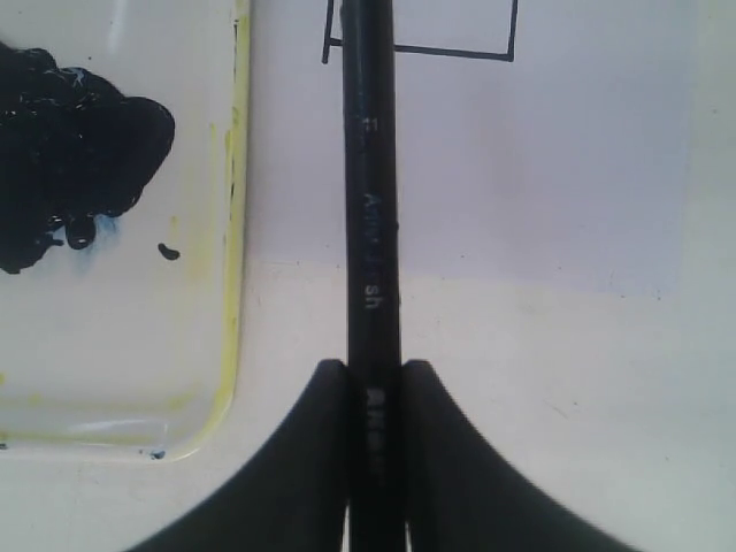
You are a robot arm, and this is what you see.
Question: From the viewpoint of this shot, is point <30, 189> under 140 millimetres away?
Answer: no

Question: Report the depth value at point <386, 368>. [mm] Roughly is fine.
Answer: 107 millimetres

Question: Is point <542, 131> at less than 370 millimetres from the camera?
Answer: yes

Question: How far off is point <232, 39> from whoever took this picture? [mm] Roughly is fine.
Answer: 248 millimetres

